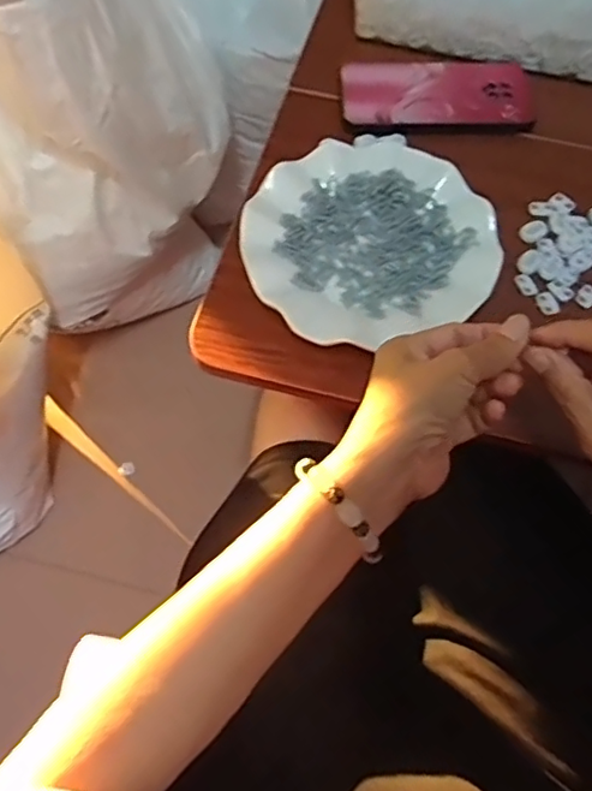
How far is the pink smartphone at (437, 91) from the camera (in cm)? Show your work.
Edges: (341, 95), (532, 95)
True size across the line of sight: about 16.4 cm
Apparent size = 532 - 341 = 191 px
Focal length: about 680 px
Distance from the camera = focal length * true size / apparent size = 680 * 16.4 / 191 = 58.4 cm
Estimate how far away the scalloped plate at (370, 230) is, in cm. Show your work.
Edges: (239, 249), (503, 250)
True size across the line of sight: about 19.6 cm
Apparent size = sqrt((503 - 239)^2 + (250 - 249)^2) = 264 px
Distance from the camera = focal length * true size / apparent size = 680 * 19.6 / 264 = 50.5 cm
